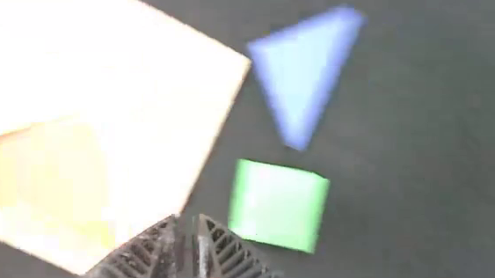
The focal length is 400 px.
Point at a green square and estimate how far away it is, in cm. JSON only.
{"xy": [278, 206], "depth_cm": 18.4}
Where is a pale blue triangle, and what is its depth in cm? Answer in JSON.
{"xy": [306, 68], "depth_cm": 17.9}
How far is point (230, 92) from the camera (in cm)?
18.2
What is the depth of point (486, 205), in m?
0.200
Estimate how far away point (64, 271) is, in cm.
18.8
